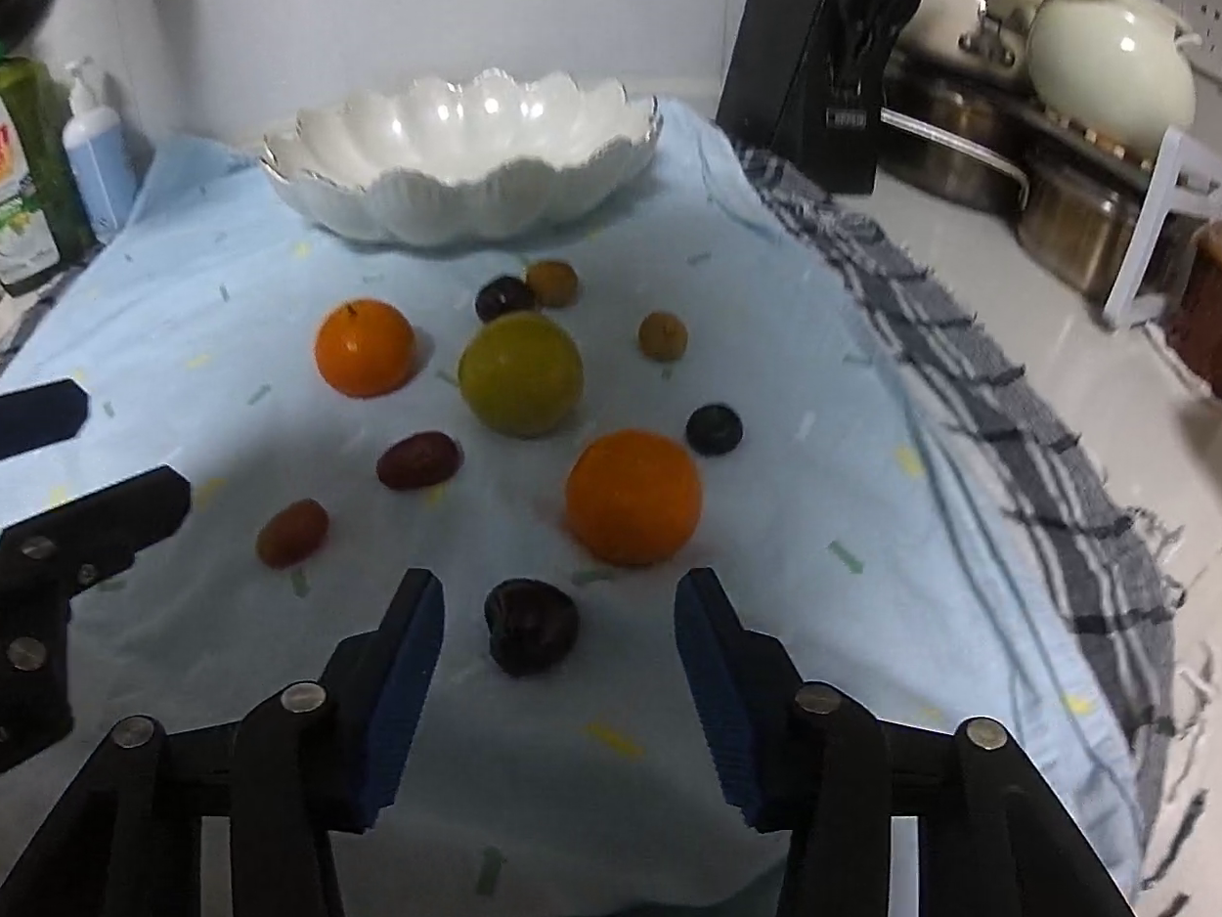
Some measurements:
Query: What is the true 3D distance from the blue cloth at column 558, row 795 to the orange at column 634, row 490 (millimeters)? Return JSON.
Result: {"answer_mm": 90}
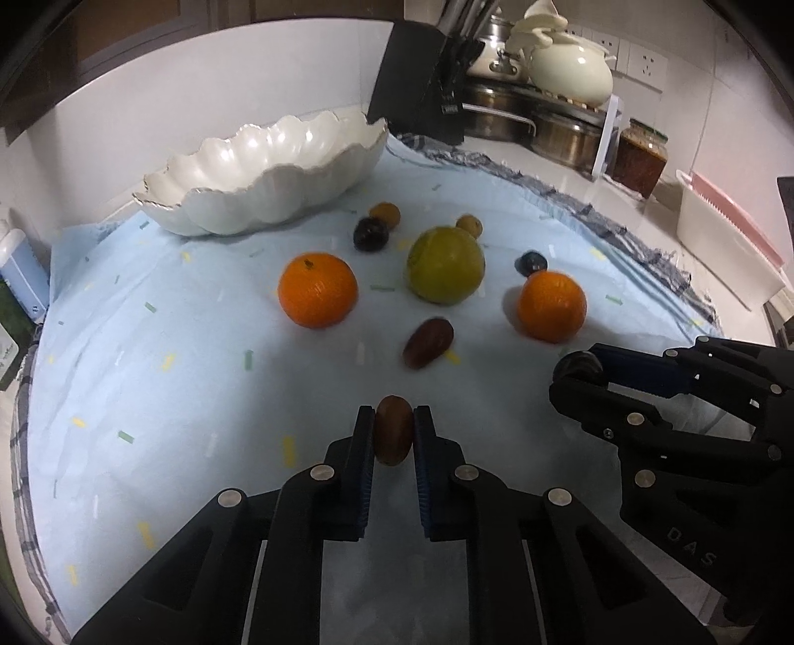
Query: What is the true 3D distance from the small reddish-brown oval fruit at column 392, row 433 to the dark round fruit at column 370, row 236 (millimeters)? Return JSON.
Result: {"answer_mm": 148}
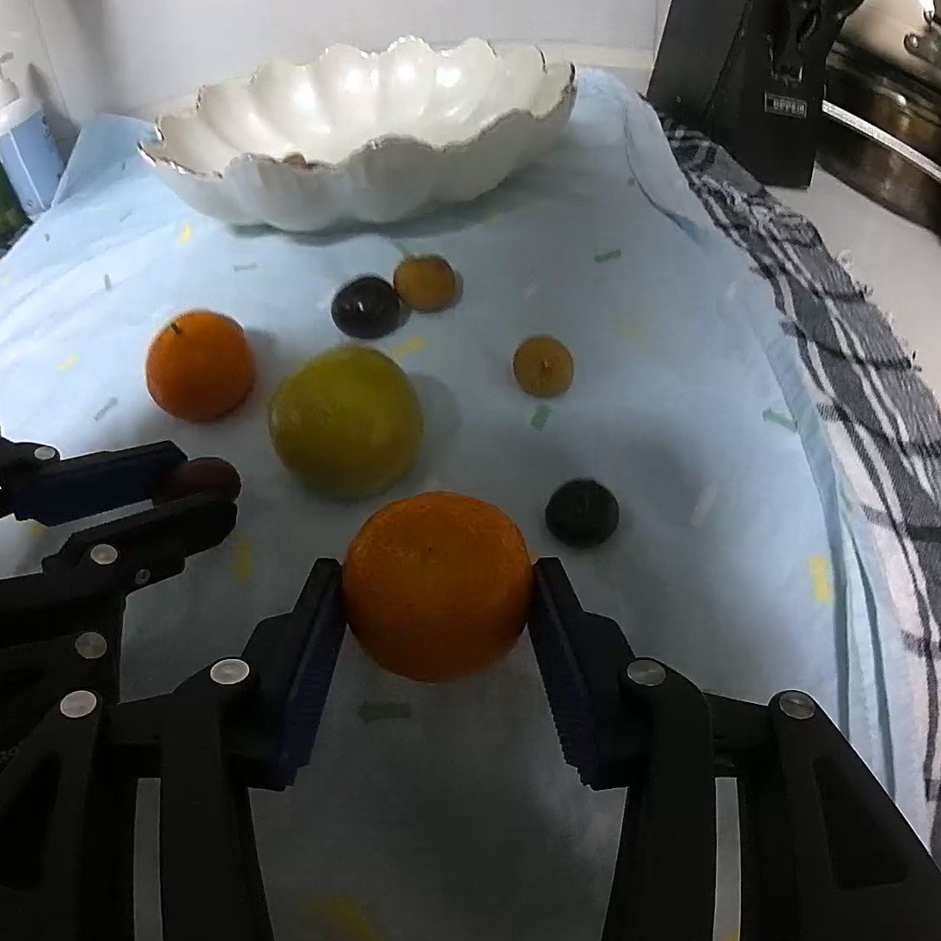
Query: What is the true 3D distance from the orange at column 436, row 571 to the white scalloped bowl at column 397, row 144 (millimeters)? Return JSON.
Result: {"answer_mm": 175}
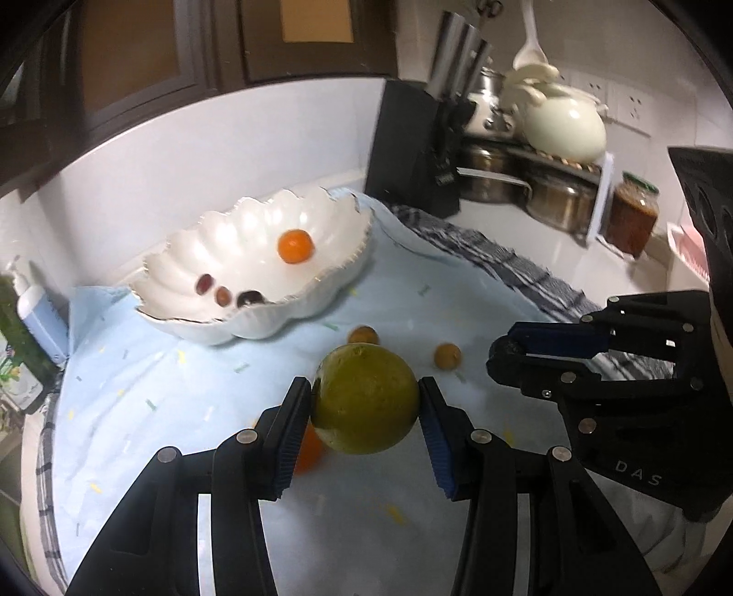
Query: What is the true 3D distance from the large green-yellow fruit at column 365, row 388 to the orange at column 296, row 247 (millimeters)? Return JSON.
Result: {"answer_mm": 256}
